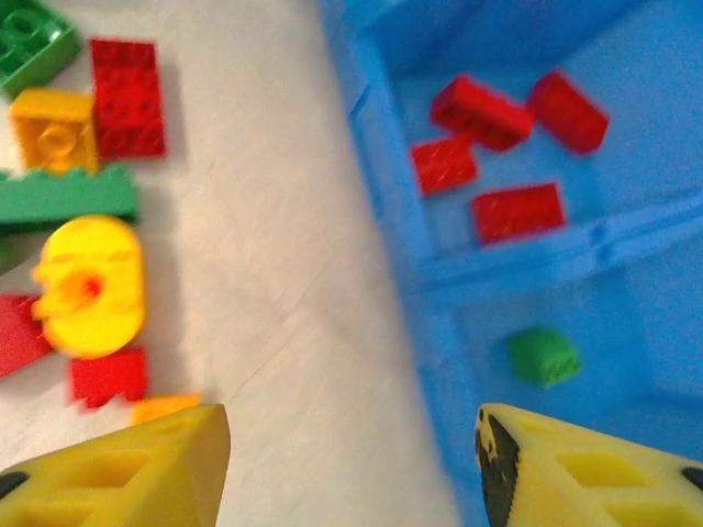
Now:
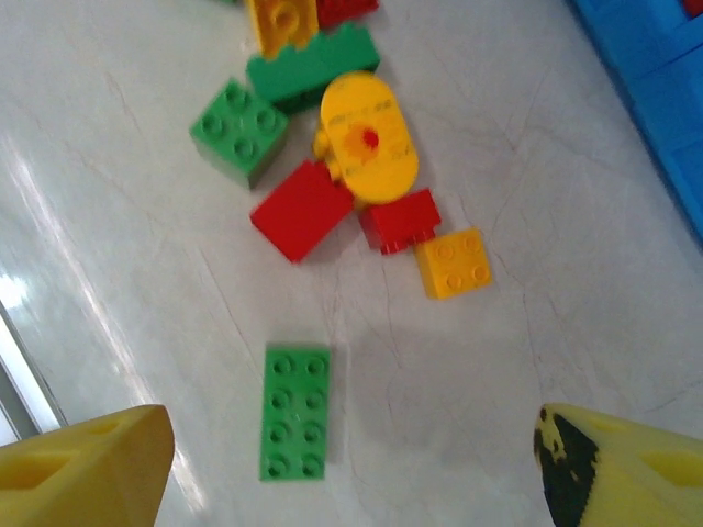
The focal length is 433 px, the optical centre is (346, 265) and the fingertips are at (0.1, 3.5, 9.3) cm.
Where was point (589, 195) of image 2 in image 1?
[347, 382]
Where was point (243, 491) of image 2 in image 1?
out of view
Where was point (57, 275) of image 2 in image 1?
out of view
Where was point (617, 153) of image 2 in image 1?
[387, 345]
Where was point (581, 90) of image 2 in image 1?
[367, 279]
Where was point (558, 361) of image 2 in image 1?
out of view
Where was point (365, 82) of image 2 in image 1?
[109, 229]
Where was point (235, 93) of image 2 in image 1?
out of view
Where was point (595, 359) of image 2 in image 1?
out of view
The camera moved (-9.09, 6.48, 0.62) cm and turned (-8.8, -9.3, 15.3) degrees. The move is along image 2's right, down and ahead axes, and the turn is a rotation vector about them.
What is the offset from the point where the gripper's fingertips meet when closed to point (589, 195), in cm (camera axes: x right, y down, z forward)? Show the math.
Same point in image 1: (347, 382)
Lens distortion: small
Corrected for the turn = (347, 382) rotated by (8.8, 9.3, -15.3) degrees = (438, 301)
Parallax in x = 438 - 589 = -151 px
Pixels from centre = 438 - 346 = 92 px
Depth = (focal length * move right - pixels from centre * move ahead) / parallax = (433 * (-9.09) - 92 * 0.62) / (-151) = (-3935.97 - 57.04) / (-151) = -3993.01 / (-151) = 26.4 cm
Right of the camera = (x - centre x) * depth / focal length = (589 - 346) * 26.4 / 433 = 14.8 cm
Down from the camera = (y - centre y) * depth / focal length = (195 - 265) * 26.4 / 433 = -4.3 cm
Offset = (right, down, depth) - fingertips = (14.8, -4.3, 26.4) - (0.1, 3.5, 9.3) = (14.7, -7.8, 17.1) cm
If I closed now, would that point be between the fingertips? no
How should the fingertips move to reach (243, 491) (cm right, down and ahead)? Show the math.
Same point in image 1: out of view, so can't triangulate
Estimated depth ≈ 21.9 cm
Right of the camera ≈ -5.3 cm
Down from the camera ≈ 11.6 cm
Offset = (right, down, depth) - fingertips = (-5.3, 11.6, 21.9) - (0.1, 3.5, 9.3) = (-5.4, 8.1, 12.6) cm
If I closed now, would that point be between the fingertips? no
